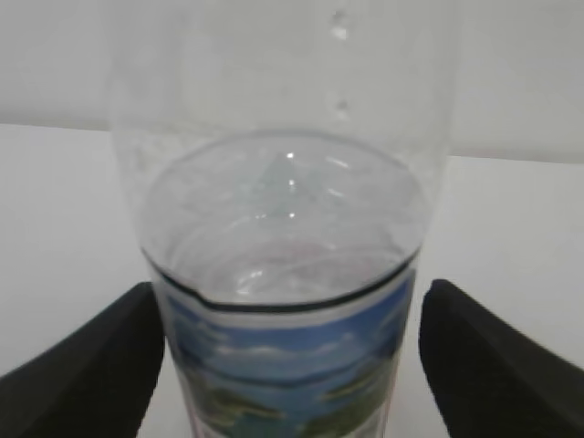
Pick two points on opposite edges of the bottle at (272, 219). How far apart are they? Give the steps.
Physical size ≈ 17.2 cm
Edges: (135, 219), (429, 219)
Size in pixels = 429 − 135 = 294 px
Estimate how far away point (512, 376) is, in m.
0.07
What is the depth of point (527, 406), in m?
0.07
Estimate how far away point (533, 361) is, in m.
0.07
